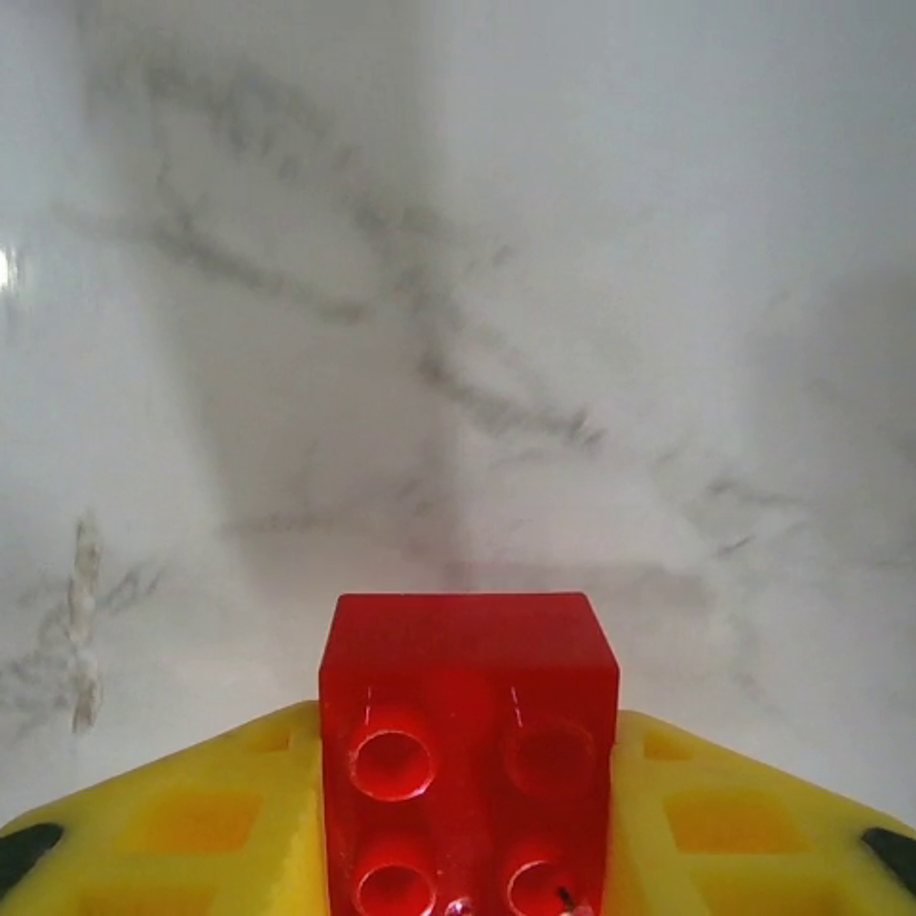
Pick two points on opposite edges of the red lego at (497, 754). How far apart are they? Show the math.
Actual span ≈ 3.0 cm
Edges: (325, 754), (607, 754)
Span in the image = 607 − 325 = 282 px
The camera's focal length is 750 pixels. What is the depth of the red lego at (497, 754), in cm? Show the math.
Depth = focal length × actual span / span in the image = 750 × 3.0 / 282 = 8.0 cm
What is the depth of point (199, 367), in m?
0.111
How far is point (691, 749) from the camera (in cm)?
7.9
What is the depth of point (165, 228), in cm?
10.8
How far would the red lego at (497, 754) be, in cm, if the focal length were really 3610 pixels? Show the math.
Depth = focal length × actual span / span in the image = 3610 × 3.0 / 282 = 38.4 cm
